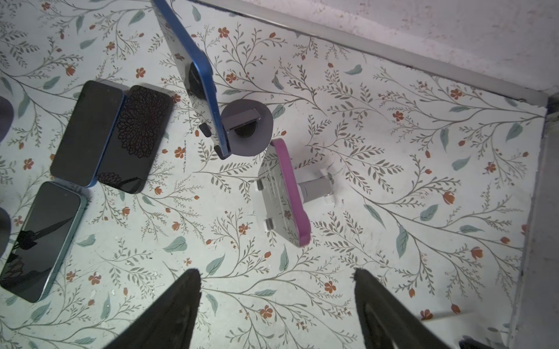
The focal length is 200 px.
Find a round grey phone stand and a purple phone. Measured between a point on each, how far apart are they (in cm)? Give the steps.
Round grey phone stand: pixel (260, 133), depth ≈ 29.2 cm
Purple phone: pixel (293, 181), depth ≈ 12.4 cm
Difference across the image ≈ 6.8 cm
Depth difference = 29.2 - 12.4 = 16.8 cm
Distance = √(difference across the image² + depth difference²) = √(6.8² + 16.8²) = 18.1 cm
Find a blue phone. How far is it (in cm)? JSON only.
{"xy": [208, 87], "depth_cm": 13.5}
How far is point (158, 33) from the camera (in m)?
0.320
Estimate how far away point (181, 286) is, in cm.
7.9
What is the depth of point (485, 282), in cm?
25.6
